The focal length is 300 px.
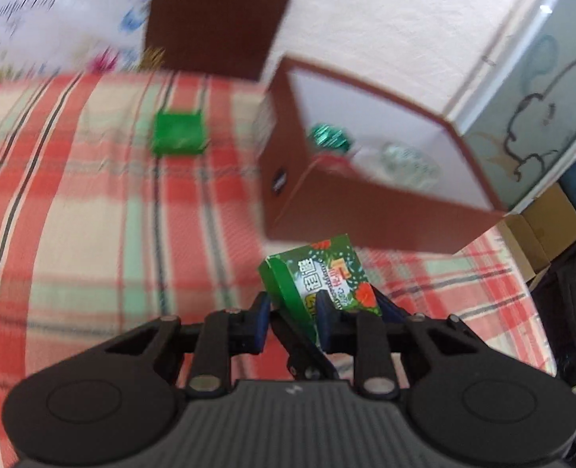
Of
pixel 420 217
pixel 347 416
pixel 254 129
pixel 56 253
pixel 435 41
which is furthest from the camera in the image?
pixel 435 41

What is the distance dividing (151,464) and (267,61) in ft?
1.754

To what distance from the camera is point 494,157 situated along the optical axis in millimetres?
809

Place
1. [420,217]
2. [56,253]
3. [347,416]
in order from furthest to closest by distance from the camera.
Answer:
[420,217]
[56,253]
[347,416]

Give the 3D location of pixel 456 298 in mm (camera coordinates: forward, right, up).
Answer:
(314, 206, -80)

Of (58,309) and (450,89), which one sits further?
(450,89)

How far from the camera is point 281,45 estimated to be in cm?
43.2

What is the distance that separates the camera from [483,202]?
1.070 feet

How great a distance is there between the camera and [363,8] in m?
0.392

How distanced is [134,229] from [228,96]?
9.71 inches

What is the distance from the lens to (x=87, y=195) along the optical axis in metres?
0.223

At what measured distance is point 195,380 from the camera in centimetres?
6.1

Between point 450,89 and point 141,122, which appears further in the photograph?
point 450,89

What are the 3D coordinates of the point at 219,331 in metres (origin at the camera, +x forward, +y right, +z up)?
(0.087, -0.021, -0.030)

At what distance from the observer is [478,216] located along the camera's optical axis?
0.278 metres

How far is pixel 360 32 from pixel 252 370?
543mm

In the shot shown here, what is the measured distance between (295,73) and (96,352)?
1.064ft

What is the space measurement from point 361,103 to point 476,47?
17.90 inches

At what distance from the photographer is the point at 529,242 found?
109.3 centimetres

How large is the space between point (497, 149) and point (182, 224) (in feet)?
3.231

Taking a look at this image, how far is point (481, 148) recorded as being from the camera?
2.470 ft

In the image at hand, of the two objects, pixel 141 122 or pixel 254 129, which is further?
pixel 254 129

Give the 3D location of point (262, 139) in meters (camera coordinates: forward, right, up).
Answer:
(0.311, -0.029, 0.103)
